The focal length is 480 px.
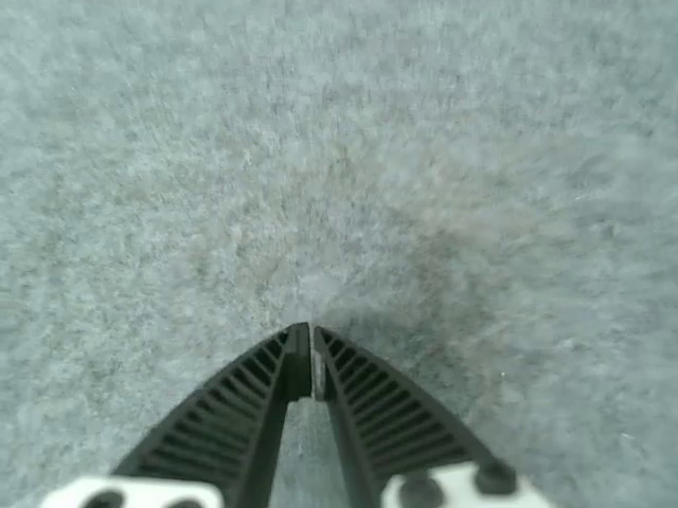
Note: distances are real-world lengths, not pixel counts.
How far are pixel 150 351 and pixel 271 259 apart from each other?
5.9 centimetres

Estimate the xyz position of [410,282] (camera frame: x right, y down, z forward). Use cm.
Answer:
(3.1, 1.1, 19.9)

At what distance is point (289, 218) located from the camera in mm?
212

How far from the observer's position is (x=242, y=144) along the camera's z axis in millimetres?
233

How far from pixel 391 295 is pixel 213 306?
0.072 metres

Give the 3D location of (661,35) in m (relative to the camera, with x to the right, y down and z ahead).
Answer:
(0.193, -0.131, 0.283)

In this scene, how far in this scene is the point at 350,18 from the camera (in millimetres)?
282

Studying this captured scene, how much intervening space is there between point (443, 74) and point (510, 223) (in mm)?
98

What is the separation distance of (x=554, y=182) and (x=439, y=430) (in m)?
0.174

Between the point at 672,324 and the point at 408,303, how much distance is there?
0.350ft

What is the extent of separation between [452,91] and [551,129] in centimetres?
5.4

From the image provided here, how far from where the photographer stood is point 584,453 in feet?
0.554

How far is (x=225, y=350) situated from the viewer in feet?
0.599

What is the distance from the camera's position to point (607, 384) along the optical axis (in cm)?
18.1

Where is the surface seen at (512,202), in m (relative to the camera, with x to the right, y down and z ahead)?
(0.080, -0.024, 0.220)

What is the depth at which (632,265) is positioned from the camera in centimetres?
20.6

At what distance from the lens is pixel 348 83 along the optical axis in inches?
10.05

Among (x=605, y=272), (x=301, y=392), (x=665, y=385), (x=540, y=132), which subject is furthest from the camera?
(x=540, y=132)

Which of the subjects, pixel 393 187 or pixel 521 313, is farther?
pixel 393 187

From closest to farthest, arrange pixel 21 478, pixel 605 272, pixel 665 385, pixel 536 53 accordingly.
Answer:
pixel 21 478
pixel 665 385
pixel 605 272
pixel 536 53

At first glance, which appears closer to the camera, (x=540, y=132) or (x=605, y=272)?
(x=605, y=272)

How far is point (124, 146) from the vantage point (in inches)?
9.02
